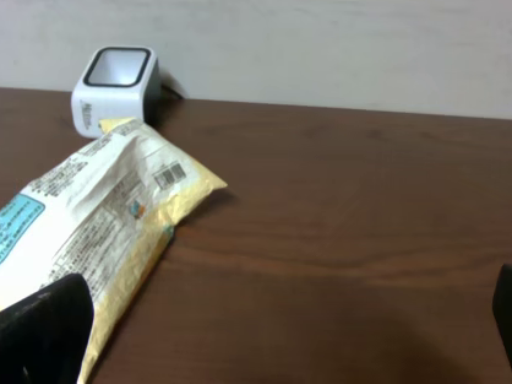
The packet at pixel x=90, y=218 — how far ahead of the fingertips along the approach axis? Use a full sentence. The packet at pixel x=90, y=218 lies ahead of the gripper tips, along the gripper axis, by 6.3 inches.
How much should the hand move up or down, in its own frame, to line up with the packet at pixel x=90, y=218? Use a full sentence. For the arm to point straight at the packet at pixel x=90, y=218, its up/down shift in the gripper frame is 3.1 inches down.
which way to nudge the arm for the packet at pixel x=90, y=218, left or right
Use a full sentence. For alignment with the packet at pixel x=90, y=218, the direction of travel is left.
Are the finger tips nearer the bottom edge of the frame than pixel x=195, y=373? No.
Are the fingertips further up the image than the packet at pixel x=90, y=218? No.
